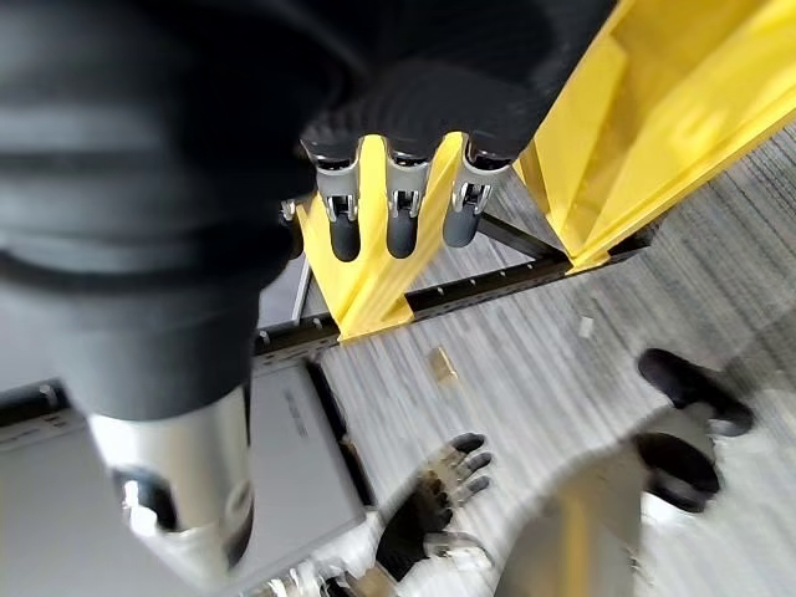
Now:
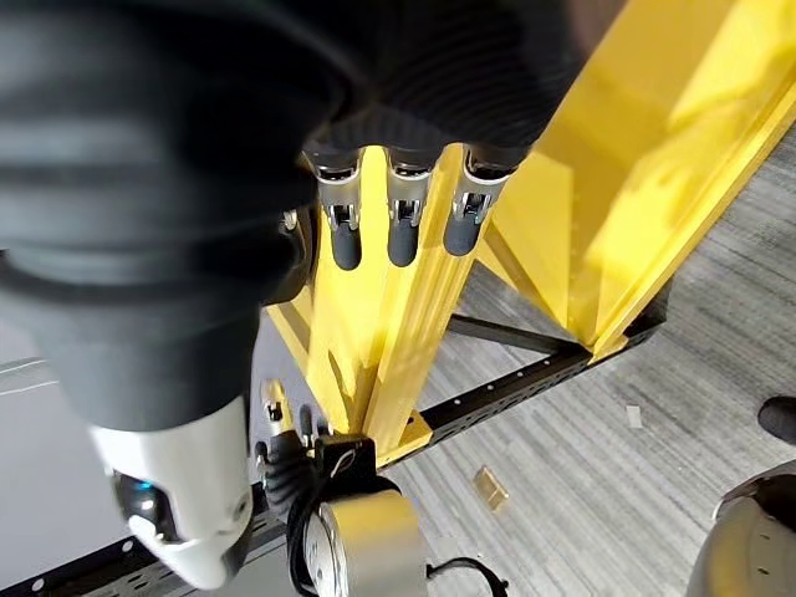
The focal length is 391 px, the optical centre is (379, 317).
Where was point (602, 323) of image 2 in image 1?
[592, 240]
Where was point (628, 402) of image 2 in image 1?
[585, 314]
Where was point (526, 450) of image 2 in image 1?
[481, 339]
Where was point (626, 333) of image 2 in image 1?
[610, 251]
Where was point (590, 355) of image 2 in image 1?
[570, 265]
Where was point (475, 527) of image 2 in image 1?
[419, 393]
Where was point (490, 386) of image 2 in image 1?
[473, 281]
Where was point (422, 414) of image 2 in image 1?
[407, 298]
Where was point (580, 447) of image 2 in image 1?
[529, 344]
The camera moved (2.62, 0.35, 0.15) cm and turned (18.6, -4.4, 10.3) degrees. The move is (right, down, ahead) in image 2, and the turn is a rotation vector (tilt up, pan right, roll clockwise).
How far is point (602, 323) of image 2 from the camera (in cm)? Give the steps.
Same point in image 1: (592, 240)
Lens distortion: small
Corrected for the turn = (592, 240) rotated by (-18.6, 4.4, -10.3) degrees = (620, 327)
Parallax in x = 620 - 602 = 18 px
Pixels from centre = 620 - 379 = 241 px
Depth = (focal length × move right - pixels from centre × move ahead) / parallax = (391 × 2.62 - 241 × 0.15) / 18 = (1024.42 - 36.15) / 18 = 988.27 / 18 = 54.9 cm
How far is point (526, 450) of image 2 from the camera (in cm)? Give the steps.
Same point in image 1: (481, 339)
Lens distortion: small
Corrected for the turn = (481, 339) rotated by (-18.6, 4.4, -10.3) degrees = (537, 451)
Parallax in x = 537 - 526 = 11 px
Pixels from centre = 537 - 379 = 158 px
Depth = (focal length × move right - pixels from centre × move ahead) / parallax = (391 × 2.62 - 158 × 0.15) / 11 = (1024.42 - 23.7) / 11 = 1000.72 / 11 = 91.0 cm
